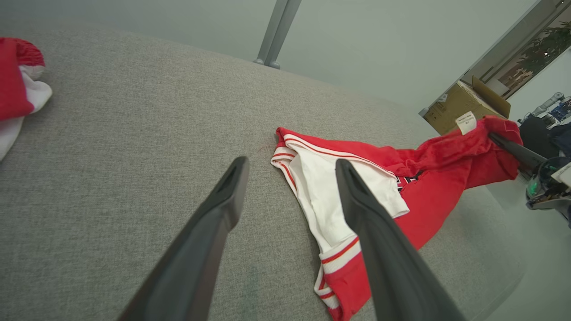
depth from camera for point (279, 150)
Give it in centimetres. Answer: Estimated at 24.6 centimetres.
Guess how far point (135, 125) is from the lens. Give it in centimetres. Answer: Estimated at 19.5 centimetres.
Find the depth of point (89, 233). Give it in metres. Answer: 0.135 metres, roughly.
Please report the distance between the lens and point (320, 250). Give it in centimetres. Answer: I'd estimate 19.5 centimetres.
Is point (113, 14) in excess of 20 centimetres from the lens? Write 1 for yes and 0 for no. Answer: 1
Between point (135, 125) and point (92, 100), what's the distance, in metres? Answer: Roughly 0.047 metres.
